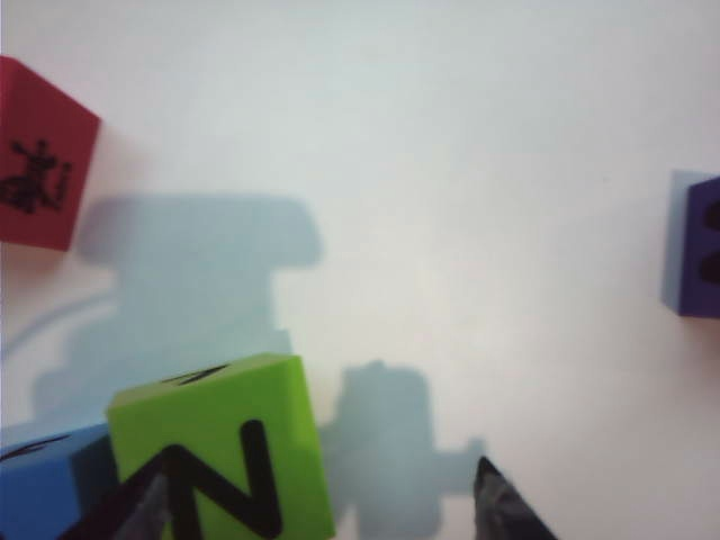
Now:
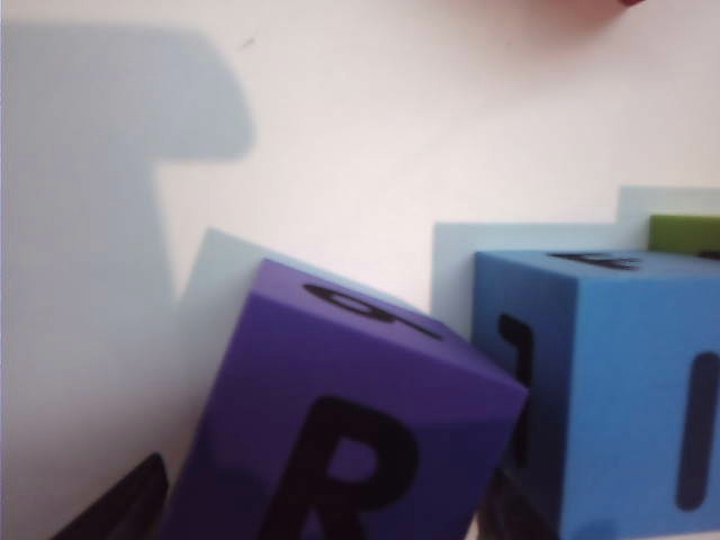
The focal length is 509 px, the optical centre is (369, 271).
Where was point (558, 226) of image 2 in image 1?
[66, 407]
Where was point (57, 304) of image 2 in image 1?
out of view
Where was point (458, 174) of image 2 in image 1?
out of view
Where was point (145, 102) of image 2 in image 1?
out of view
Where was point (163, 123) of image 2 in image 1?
out of view
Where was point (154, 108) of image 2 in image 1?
out of view
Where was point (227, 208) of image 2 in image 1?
out of view
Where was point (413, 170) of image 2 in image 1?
out of view
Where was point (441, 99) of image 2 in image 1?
out of view
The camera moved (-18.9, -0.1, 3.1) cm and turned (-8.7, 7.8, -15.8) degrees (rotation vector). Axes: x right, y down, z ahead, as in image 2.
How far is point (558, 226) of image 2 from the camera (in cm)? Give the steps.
Match in image 1: (66, 407)
Lens distortion: small
Corrected for the turn = (66, 407) rotated by (8.7, -7.8, 15.8) degrees = (-48, 233)
Parallax in x = -48 - 558 = -606 px
Pixels from centre = -48 - 369 = -417 px
Depth = (focal length * move right - pixels from centre * move ahead) / parallax = (509 * (-18.9) - (-417) * 3.1) / (-606) = (-9620.1 - (-1292.7)) / (-606) = -8327.4 / (-606) = 13.7 cm
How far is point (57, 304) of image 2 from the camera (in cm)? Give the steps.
Match in image 1: out of view, so can't triangulate
Depth ~ 12.1 cm
